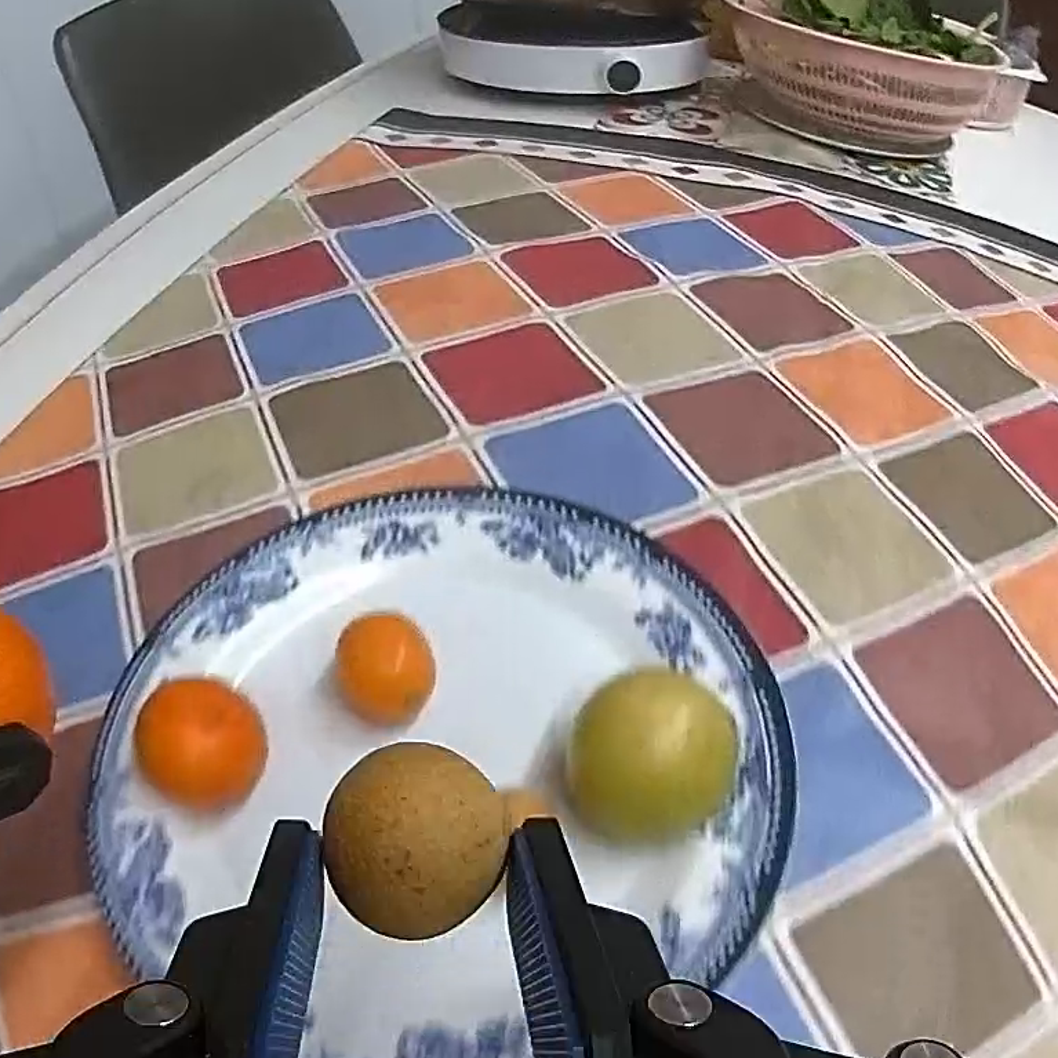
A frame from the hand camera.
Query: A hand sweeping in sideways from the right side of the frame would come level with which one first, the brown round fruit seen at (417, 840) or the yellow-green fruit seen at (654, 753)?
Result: the yellow-green fruit
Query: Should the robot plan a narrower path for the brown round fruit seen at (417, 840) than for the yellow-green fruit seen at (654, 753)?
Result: yes
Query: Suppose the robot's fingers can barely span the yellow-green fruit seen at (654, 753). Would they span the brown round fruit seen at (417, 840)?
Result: yes
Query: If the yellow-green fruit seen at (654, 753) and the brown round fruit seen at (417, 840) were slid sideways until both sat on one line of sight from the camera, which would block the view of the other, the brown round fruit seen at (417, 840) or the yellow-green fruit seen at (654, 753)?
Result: the brown round fruit
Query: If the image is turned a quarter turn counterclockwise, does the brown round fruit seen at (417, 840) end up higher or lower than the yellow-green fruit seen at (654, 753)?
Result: lower
